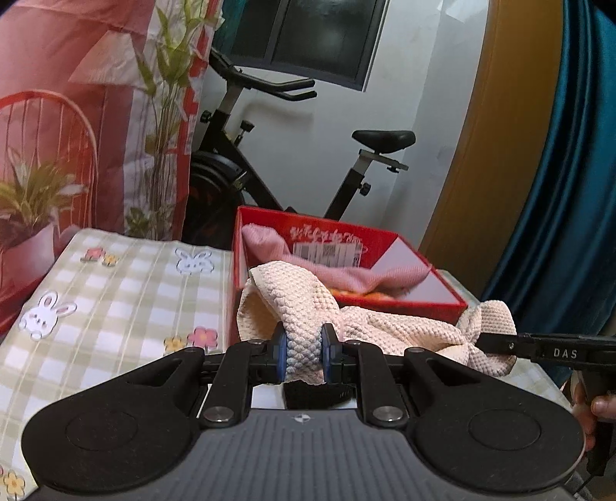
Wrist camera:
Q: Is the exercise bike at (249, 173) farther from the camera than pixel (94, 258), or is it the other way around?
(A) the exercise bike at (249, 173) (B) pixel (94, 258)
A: (A) the exercise bike at (249, 173)
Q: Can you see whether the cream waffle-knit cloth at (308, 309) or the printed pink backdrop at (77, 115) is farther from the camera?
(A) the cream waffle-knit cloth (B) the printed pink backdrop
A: (B) the printed pink backdrop
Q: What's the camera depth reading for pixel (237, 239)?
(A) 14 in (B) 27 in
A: (A) 14 in
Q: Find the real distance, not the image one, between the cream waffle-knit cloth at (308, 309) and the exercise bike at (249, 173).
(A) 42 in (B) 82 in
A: (A) 42 in
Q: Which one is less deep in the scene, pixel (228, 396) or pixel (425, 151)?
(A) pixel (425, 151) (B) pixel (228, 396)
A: (B) pixel (228, 396)
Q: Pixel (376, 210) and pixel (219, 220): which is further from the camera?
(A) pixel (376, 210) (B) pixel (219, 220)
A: (A) pixel (376, 210)
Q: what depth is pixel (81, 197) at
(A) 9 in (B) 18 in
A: (B) 18 in
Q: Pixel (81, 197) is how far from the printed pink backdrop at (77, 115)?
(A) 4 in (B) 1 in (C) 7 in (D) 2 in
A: (C) 7 in
